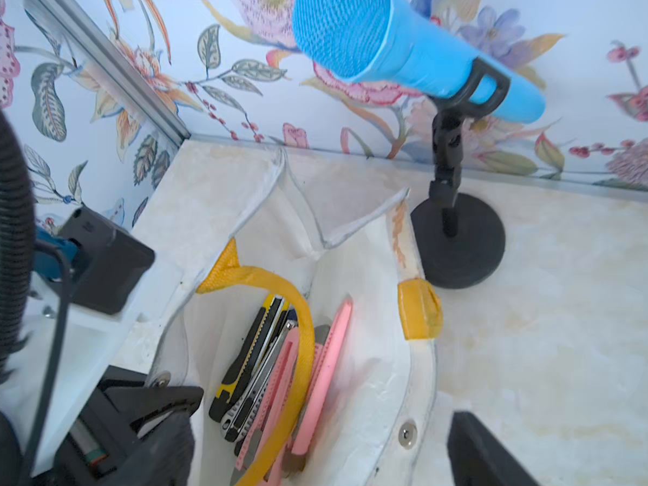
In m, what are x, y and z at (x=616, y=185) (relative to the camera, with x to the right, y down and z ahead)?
(0.324, -0.059, 0.405)

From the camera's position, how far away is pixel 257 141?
62.1cm

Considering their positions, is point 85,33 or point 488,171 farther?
point 85,33

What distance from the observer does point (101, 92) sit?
22.50 inches

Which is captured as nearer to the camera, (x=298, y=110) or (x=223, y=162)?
(x=298, y=110)

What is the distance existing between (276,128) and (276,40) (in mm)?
160

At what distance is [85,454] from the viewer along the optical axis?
0.476 ft

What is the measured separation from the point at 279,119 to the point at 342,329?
333mm

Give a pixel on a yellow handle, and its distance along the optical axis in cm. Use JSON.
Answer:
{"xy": [306, 348], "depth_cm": 34.6}

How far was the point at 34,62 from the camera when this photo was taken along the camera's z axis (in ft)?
1.598

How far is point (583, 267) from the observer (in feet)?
1.230

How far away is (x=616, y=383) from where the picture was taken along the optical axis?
0.327 metres

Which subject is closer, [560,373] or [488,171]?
[560,373]

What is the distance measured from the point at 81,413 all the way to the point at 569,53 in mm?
408

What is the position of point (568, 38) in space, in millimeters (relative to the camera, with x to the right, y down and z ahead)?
(200, -156, 296)

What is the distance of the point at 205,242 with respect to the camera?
0.556m

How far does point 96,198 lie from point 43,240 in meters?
0.549

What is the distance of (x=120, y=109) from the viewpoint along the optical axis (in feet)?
1.980
